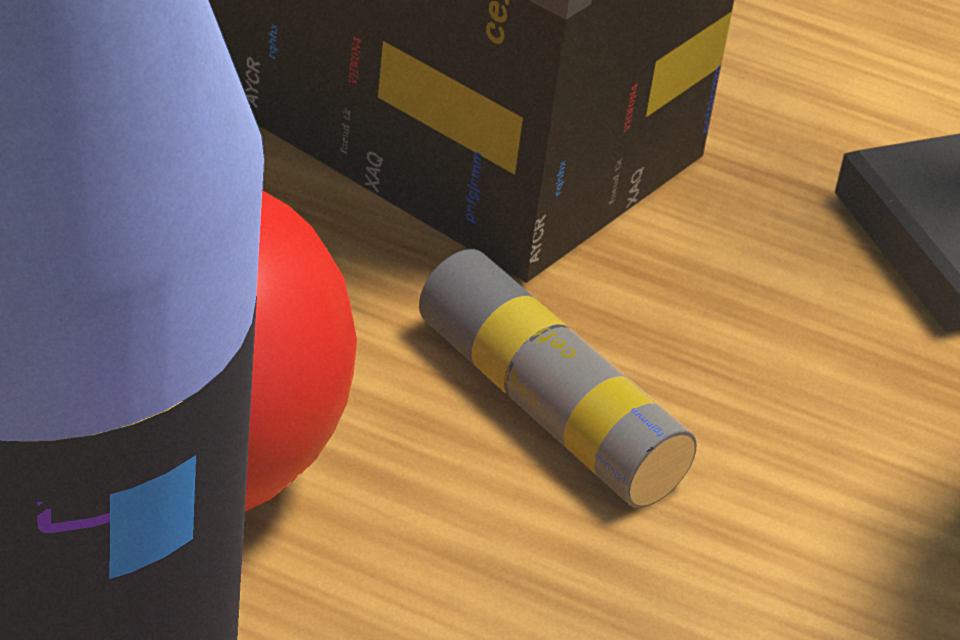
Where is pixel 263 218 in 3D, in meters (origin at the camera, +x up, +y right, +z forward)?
(0.018, -0.038, 0.430)

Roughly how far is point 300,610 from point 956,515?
132 millimetres

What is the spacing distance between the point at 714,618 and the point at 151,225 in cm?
19.1

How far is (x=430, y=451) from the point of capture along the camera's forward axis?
474 millimetres

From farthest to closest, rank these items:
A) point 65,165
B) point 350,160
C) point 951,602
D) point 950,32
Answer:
1. point 950,32
2. point 350,160
3. point 951,602
4. point 65,165

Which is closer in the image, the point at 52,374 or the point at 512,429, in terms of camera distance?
the point at 52,374

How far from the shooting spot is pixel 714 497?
473 millimetres

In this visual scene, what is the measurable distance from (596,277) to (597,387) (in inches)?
2.33

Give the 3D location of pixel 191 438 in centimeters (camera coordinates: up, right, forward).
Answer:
(-1.5, -3.7, 31.4)

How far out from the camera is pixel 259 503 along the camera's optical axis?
441 millimetres

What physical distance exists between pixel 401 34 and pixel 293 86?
0.130 feet

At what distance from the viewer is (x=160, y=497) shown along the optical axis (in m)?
0.316

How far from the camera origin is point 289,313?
1.382ft

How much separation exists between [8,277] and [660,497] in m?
0.209

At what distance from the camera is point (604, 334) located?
19.96 inches

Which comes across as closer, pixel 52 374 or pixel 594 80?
pixel 52 374

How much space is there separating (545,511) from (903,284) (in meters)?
0.113

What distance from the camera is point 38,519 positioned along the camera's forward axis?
1.013ft

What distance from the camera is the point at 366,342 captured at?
49.7cm

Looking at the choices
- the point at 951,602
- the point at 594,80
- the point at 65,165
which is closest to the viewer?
the point at 65,165

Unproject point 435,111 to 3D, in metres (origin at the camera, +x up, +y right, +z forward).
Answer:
(0.044, -0.009, 0.509)

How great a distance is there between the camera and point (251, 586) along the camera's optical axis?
1.450 ft

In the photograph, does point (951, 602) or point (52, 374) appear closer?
point (52, 374)
